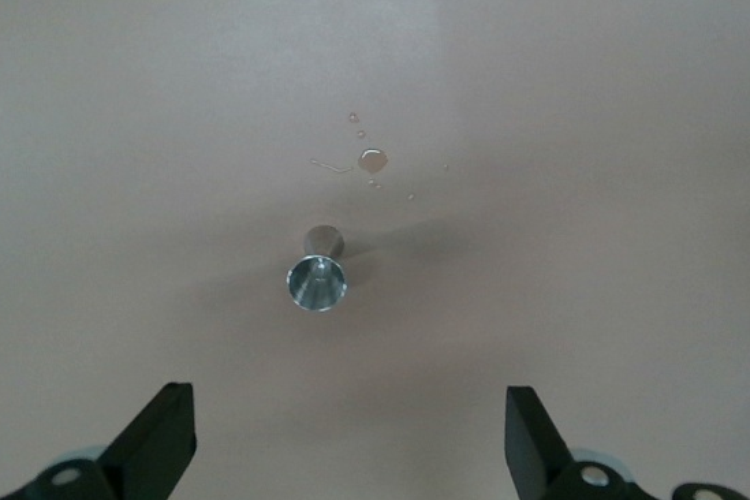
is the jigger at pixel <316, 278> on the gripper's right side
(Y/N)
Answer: N
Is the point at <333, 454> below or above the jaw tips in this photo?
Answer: below
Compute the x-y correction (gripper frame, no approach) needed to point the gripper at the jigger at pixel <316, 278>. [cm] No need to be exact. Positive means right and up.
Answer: (-5, -3)
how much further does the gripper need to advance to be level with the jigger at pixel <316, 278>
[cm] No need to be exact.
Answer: 28
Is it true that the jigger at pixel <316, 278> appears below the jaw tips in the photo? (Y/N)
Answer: N
